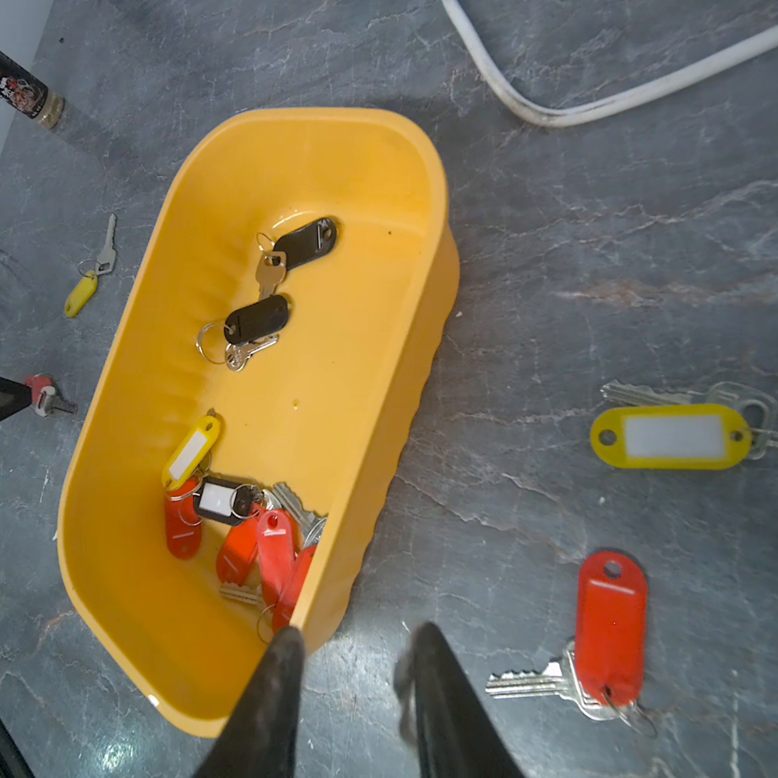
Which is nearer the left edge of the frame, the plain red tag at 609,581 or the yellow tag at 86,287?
the yellow tag
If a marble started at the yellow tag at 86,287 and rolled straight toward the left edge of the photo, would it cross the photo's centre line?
no
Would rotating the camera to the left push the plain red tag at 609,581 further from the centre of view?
yes
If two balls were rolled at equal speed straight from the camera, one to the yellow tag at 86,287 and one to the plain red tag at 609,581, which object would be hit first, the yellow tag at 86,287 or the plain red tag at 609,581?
the plain red tag
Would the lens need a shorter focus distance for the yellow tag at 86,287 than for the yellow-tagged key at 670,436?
no
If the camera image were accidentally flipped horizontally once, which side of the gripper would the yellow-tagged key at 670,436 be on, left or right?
left
